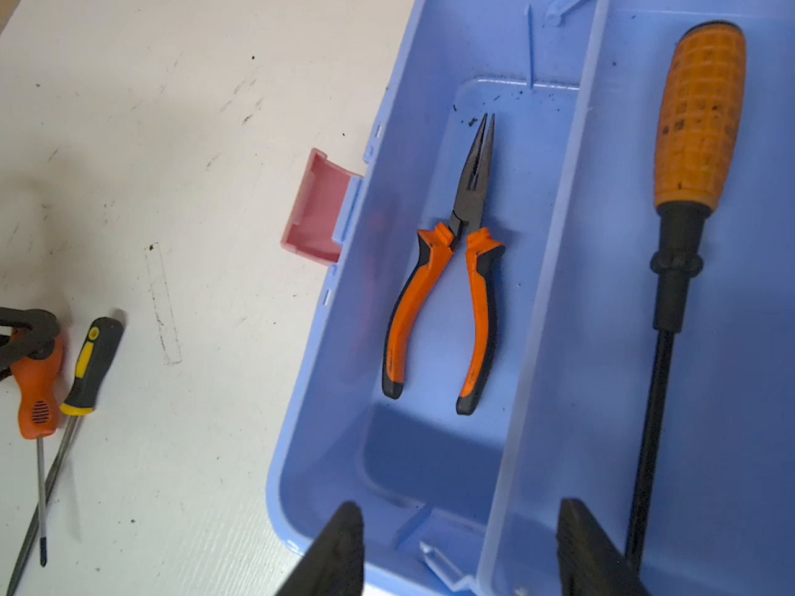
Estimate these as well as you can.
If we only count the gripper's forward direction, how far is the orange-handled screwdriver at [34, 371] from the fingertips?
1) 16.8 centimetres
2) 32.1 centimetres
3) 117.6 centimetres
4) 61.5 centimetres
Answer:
1) 16.8 centimetres
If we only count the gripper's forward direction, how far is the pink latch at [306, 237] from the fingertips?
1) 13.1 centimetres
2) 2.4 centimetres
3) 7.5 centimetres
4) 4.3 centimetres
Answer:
1) 13.1 centimetres
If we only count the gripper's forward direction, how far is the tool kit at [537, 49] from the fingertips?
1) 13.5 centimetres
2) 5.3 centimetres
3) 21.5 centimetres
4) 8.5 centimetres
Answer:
3) 21.5 centimetres
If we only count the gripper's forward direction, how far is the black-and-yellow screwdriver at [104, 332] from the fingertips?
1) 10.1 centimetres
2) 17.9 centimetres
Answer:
2) 17.9 centimetres
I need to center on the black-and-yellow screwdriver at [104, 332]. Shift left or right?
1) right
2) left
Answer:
2) left
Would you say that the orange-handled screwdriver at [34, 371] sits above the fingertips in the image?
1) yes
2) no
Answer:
1) yes
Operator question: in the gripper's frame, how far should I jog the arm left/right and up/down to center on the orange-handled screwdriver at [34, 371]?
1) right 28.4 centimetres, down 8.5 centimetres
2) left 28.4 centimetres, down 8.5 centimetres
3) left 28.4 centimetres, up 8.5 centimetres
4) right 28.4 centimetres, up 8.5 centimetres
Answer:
2) left 28.4 centimetres, down 8.5 centimetres
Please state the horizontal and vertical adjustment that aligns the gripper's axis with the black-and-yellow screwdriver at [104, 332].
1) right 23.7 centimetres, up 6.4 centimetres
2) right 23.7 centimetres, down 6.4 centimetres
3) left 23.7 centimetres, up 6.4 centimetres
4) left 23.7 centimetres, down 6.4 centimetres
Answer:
4) left 23.7 centimetres, down 6.4 centimetres
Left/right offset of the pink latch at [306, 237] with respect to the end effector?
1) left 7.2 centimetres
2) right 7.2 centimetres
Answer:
1) left 7.2 centimetres
